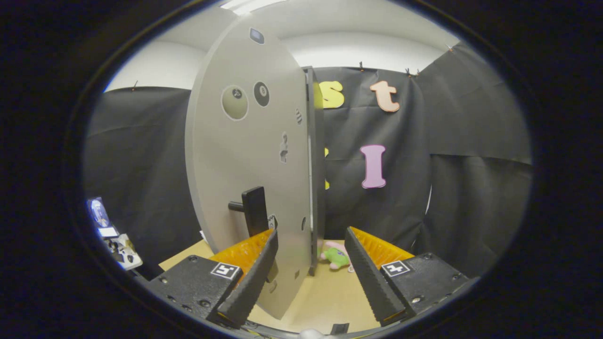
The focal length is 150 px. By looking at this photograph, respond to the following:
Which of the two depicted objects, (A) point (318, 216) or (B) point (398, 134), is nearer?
(A) point (318, 216)

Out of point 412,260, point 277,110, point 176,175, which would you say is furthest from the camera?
point 176,175

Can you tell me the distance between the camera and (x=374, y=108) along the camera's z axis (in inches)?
35.06

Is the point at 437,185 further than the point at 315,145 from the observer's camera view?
Yes

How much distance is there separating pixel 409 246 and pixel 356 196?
0.752 metres

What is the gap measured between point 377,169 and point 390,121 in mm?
396

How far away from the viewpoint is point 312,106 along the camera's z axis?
42.4 cm

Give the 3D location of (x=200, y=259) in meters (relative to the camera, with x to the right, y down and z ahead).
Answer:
(-0.071, 0.064, 0.070)

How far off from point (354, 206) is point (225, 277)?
3.455 ft

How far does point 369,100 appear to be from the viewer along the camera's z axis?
2.916ft

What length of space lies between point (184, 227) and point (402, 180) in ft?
5.841

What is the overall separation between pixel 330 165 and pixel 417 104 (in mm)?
873

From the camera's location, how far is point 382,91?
851 millimetres

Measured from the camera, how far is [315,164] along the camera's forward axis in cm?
45.6

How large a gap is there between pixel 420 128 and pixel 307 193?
999mm

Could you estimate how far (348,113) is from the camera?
36.89 inches

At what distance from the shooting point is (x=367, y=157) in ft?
3.115

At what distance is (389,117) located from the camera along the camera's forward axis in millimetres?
878

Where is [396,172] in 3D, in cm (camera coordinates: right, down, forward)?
(61.5, -2.7, 92.7)

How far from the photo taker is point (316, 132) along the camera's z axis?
460 millimetres

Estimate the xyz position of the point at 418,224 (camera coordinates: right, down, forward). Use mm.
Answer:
(890, 449, 931)

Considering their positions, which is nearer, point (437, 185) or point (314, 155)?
point (314, 155)

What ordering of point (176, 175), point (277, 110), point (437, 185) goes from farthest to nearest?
point (176, 175) > point (437, 185) > point (277, 110)
